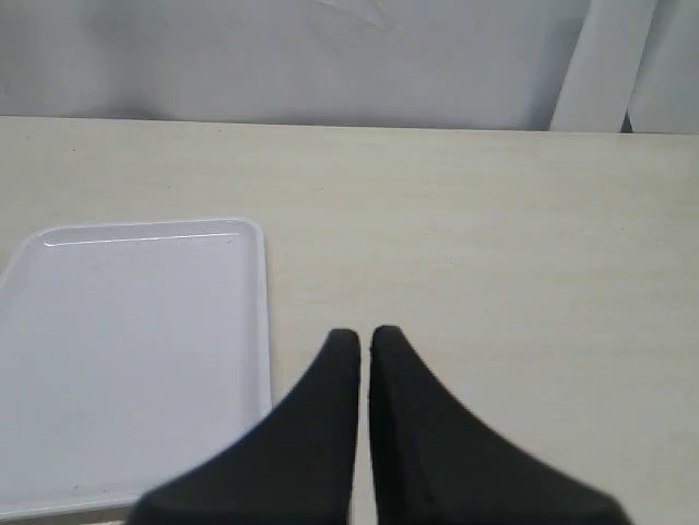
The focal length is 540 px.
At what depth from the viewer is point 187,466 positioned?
11.97 inches

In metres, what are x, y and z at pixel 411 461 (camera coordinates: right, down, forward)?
(0.007, 0.026, 0.065)

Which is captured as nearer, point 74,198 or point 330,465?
point 330,465

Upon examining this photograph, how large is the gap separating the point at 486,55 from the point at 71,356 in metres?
0.56

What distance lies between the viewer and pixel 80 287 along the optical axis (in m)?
0.42

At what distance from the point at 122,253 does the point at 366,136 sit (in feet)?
1.12

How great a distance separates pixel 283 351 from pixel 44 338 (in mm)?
166

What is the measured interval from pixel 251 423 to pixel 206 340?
0.08 meters

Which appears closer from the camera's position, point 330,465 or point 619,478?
point 330,465

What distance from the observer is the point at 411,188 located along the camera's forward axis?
570mm

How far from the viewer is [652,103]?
0.66m

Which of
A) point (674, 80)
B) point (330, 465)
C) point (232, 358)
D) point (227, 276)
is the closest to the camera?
point (330, 465)

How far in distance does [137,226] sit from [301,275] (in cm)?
15.4

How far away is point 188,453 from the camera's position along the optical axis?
310mm

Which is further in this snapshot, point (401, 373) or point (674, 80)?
point (674, 80)

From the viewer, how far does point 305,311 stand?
40.9 centimetres

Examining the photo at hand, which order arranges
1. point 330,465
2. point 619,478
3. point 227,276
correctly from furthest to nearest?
point 227,276 → point 619,478 → point 330,465

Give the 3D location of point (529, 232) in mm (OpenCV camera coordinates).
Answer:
(170, -9, 508)

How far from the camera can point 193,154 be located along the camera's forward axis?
61.7cm

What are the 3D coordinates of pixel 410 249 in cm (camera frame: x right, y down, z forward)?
(5.5, 0.7, 48.0)

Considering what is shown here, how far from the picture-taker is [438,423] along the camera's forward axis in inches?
2.99

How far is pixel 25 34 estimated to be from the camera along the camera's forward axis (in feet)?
2.10

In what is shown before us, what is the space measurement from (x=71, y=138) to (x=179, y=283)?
32.5 cm
